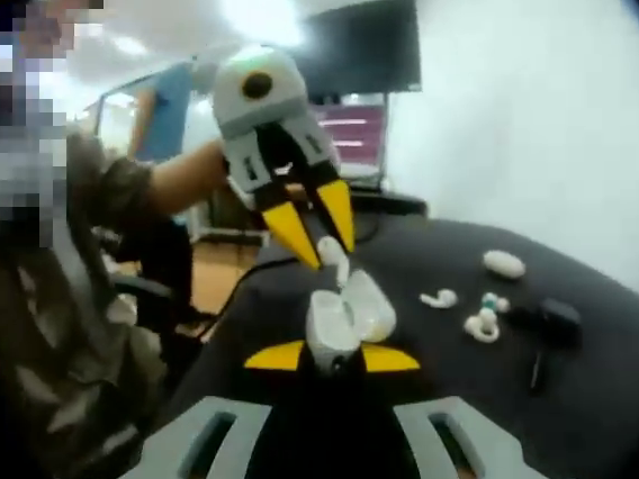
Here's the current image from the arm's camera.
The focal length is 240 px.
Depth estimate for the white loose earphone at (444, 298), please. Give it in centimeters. 18.1 centimeters.
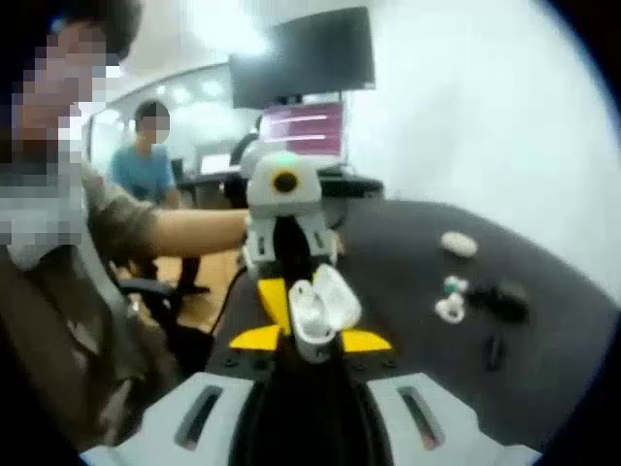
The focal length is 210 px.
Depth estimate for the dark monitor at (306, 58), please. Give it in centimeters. 53.8 centimeters.
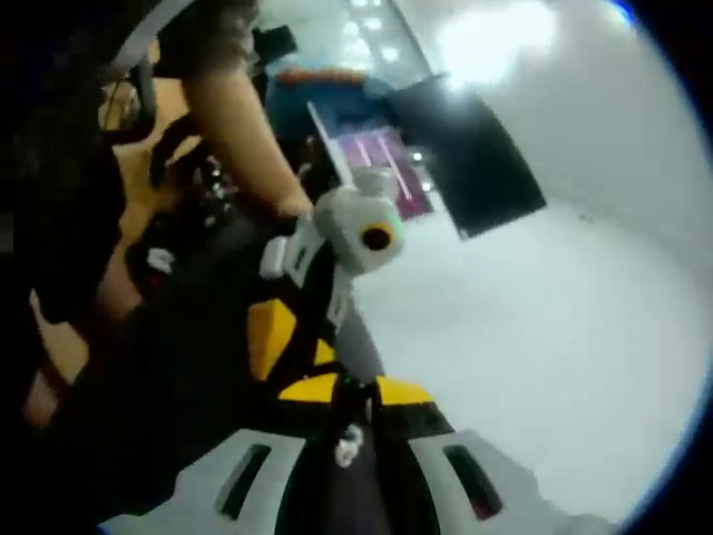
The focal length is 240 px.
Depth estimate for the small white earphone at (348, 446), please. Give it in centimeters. 17.4 centimeters.
